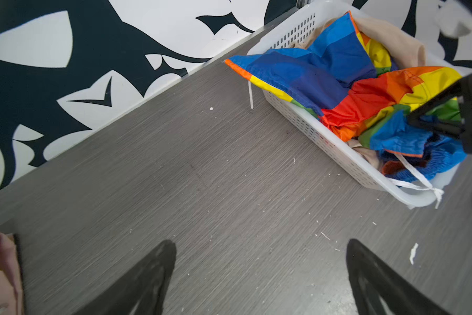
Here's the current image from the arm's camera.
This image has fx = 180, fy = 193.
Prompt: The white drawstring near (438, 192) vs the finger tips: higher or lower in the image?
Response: The white drawstring near (438, 192) is higher in the image.

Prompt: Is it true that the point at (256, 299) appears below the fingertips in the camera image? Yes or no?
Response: Yes.

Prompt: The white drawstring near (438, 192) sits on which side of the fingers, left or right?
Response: Right, no doubt.

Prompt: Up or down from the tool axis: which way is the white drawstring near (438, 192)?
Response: You'd move down.

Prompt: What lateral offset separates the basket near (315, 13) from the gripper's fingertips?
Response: Best guess: 127 millimetres right.

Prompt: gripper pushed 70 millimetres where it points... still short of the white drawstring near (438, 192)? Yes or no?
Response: Yes

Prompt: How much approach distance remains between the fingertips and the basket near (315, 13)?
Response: Around 392 millimetres forward.

